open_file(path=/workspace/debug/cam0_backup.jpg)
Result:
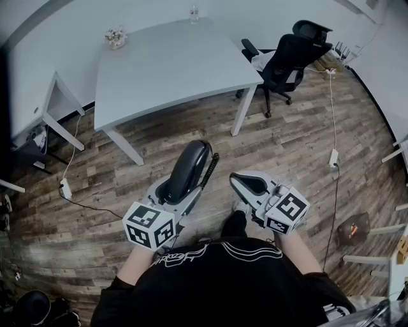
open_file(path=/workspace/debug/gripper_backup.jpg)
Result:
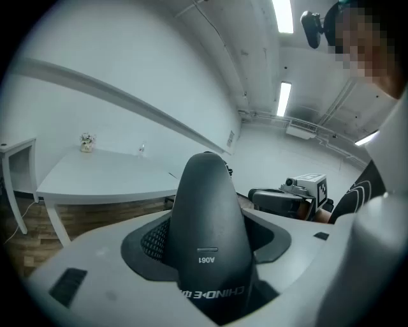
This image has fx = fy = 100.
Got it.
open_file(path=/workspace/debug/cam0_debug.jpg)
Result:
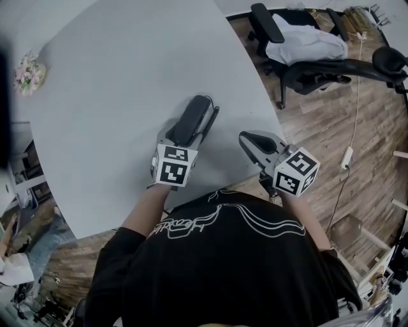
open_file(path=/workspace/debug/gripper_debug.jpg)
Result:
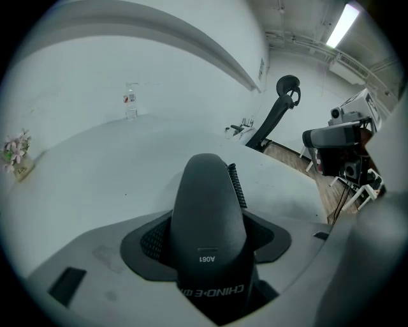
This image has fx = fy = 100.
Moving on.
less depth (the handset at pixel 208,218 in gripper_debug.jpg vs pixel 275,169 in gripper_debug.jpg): handset at pixel 208,218 in gripper_debug.jpg
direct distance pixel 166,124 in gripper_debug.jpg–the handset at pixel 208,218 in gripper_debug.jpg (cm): 43.5
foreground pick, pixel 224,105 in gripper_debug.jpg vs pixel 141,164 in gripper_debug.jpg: pixel 141,164 in gripper_debug.jpg
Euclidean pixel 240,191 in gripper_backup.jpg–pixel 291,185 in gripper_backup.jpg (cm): 372.7
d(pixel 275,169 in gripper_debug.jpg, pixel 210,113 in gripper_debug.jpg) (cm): 117.3
